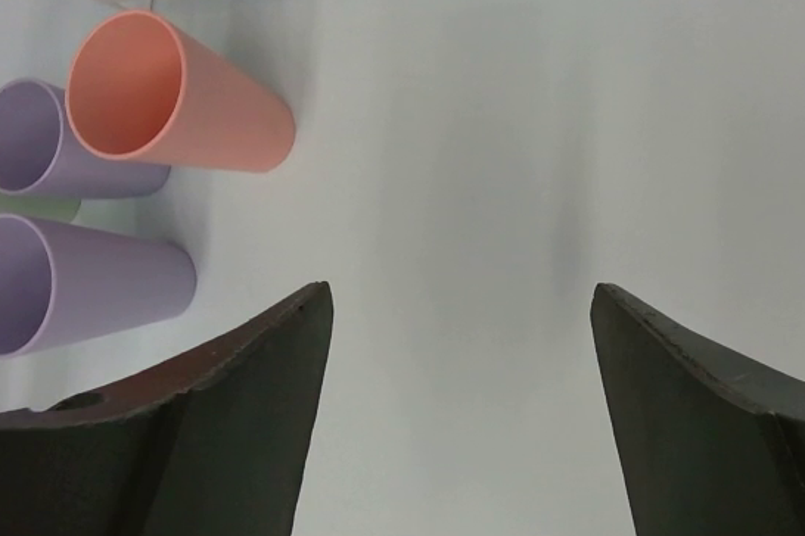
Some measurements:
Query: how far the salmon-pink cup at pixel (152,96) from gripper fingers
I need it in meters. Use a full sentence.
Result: The salmon-pink cup at pixel (152,96) lies roughly 0.322m from the fingertips.
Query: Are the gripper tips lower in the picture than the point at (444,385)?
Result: No.
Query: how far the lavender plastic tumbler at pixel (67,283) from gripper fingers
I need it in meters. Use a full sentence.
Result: The lavender plastic tumbler at pixel (67,283) lies roughly 0.291m from the fingertips.
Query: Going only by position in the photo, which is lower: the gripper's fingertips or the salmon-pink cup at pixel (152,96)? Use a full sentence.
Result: The gripper's fingertips are lower in the photo.
